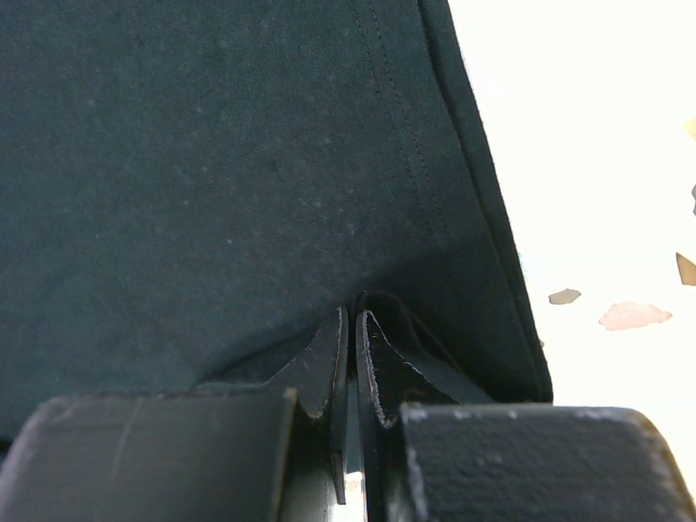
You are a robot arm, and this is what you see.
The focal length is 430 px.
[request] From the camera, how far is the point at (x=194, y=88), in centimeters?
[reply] Looks like 15.5 centimeters.
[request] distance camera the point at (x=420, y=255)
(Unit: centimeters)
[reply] 15.5 centimeters, roughly.
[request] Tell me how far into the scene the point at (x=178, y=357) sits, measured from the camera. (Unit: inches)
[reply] Roughly 8.9 inches.
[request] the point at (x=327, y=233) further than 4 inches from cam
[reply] Yes
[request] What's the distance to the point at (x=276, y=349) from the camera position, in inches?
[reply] Depth: 7.7 inches.
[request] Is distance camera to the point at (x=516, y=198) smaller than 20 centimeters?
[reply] Yes
